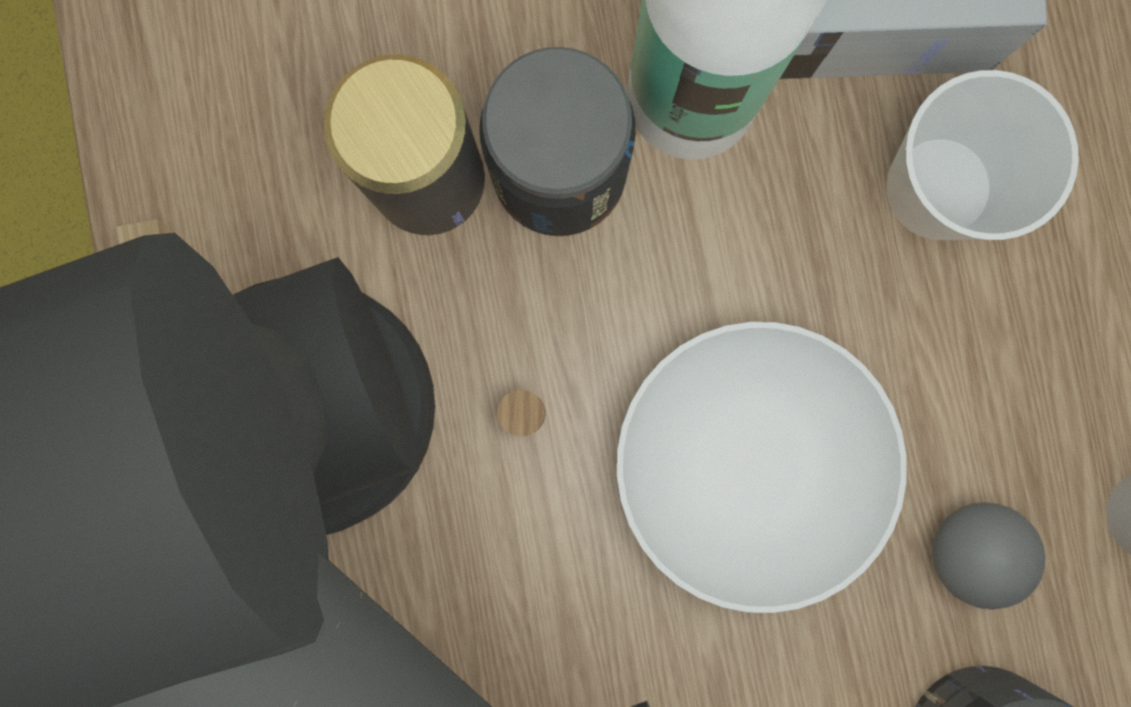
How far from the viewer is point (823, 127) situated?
0.610 m

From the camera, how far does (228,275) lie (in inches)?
23.87

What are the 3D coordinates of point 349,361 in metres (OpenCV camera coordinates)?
(-0.092, 0.004, 0.449)

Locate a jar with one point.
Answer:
[557,140]

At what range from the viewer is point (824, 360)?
0.571 m

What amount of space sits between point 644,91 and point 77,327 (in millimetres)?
375

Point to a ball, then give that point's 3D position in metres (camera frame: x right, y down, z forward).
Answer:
(988,555), at (0.217, 0.104, 0.540)

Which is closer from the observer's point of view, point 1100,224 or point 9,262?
point 1100,224

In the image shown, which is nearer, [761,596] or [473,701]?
[473,701]

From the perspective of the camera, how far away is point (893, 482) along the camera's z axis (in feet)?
1.834

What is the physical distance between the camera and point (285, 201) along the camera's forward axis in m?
0.609

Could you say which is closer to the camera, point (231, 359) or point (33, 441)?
point (33, 441)

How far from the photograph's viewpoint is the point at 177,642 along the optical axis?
22.7 cm

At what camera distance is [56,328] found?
0.221 metres

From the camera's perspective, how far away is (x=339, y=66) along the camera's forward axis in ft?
2.012

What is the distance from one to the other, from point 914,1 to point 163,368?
1.470 ft

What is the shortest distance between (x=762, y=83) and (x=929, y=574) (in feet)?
0.970

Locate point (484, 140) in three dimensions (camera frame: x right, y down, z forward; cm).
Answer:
(-4.0, -10.5, 51.8)

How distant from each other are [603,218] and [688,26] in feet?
0.598
